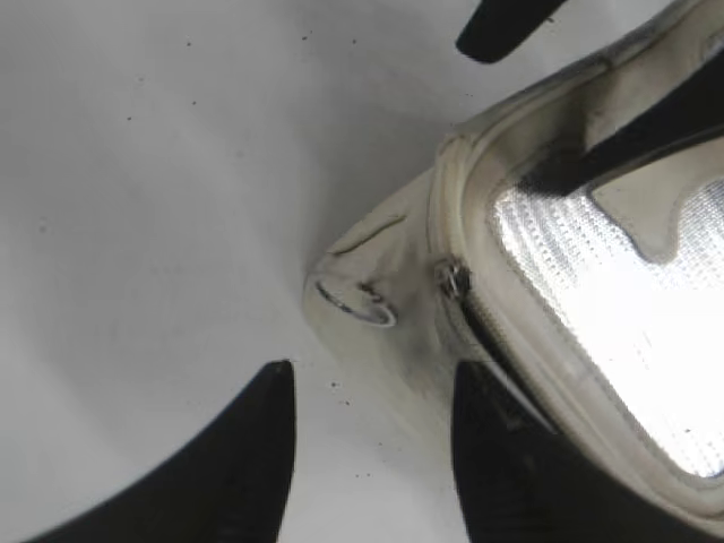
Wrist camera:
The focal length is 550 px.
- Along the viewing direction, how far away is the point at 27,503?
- 23.7 cm from the camera.
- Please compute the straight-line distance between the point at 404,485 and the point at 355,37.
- Around 25.7 cm, point to point.
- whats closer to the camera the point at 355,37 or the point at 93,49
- The nearer one is the point at 93,49.
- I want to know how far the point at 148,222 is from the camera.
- 27.6 cm.
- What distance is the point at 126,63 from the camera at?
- Approximately 28.7 cm.
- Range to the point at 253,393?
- Depth: 10.1 cm.
